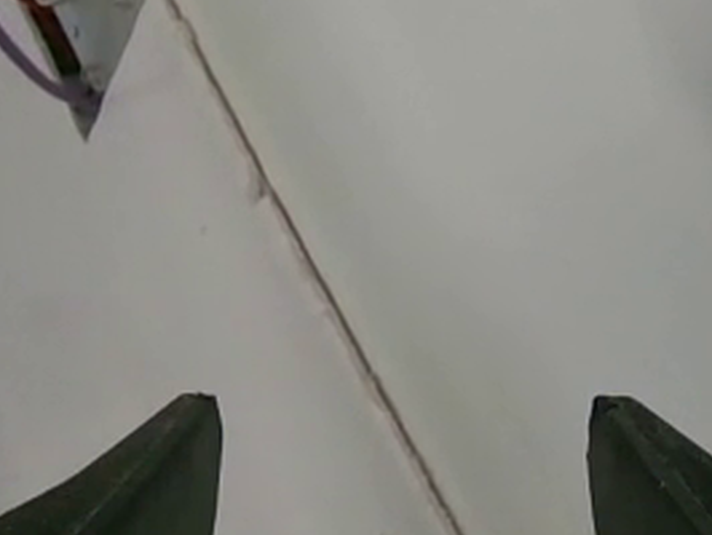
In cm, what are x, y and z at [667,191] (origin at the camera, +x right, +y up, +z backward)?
(9.5, 2.3, -31.6)

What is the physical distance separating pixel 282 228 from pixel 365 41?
0.104m

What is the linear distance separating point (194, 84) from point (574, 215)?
236 millimetres

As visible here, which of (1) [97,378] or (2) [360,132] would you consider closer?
(2) [360,132]

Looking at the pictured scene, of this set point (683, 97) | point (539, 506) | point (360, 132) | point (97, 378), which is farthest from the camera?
point (97, 378)

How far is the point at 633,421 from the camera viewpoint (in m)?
0.128

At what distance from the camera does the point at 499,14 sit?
0.356 meters

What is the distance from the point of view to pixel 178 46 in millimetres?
519

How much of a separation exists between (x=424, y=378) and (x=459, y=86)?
0.120 metres

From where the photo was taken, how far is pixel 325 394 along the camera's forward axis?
479 millimetres

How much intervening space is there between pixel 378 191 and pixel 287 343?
104 mm

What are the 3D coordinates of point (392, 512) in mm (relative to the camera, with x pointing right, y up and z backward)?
(16, -106, -457)

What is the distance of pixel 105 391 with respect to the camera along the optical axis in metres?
0.669

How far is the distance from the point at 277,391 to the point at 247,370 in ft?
0.081

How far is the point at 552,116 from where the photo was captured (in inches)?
13.64

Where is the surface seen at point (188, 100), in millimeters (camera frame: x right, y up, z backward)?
(-81, 82, -522)

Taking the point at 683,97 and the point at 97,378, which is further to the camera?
the point at 97,378

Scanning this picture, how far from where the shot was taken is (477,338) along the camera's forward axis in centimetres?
39.7

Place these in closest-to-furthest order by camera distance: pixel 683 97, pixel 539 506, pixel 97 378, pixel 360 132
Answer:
pixel 683 97 < pixel 539 506 < pixel 360 132 < pixel 97 378

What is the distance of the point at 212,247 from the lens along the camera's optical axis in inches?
20.86

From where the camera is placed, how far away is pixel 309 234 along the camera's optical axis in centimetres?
47.0

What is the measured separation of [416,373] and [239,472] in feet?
0.534

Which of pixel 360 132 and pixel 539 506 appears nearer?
pixel 539 506
